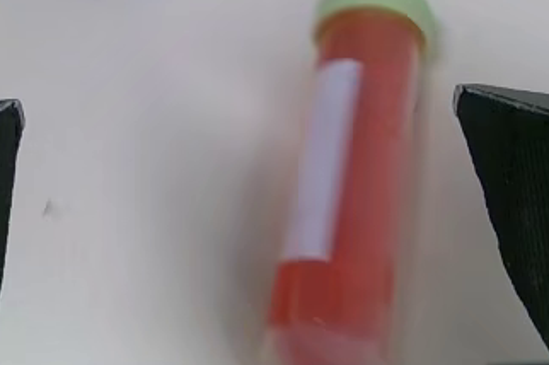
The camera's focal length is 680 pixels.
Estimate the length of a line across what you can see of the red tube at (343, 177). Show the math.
Real span ≈ 2.9 cm
Opposite edges: (301, 172), (407, 186)
Apparent span = √((407 − 301)² + (186 − 172)²) = 107 px
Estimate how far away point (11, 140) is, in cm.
9.9
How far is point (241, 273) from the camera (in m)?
0.18
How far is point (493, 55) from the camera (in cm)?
21.0
